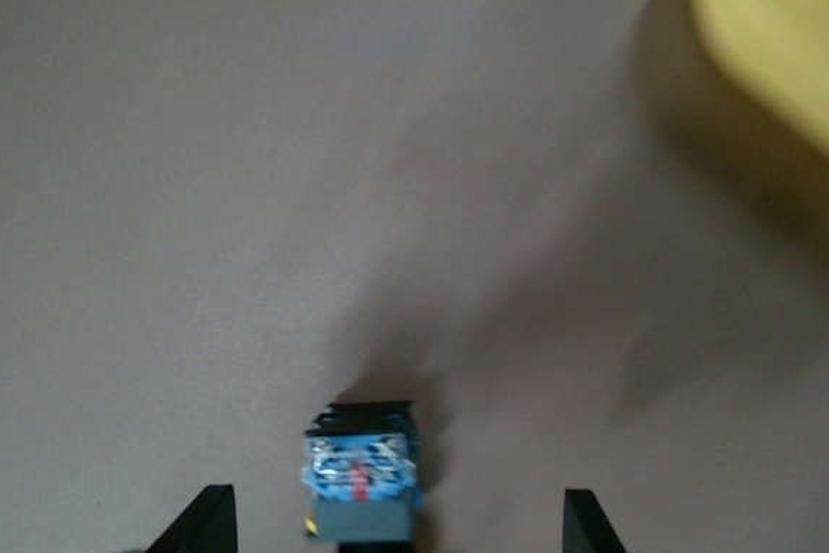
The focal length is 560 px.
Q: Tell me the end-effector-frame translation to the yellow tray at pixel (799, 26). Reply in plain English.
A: 11.9 cm to the right, 14.1 cm up and 1.9 cm forward in the gripper frame.
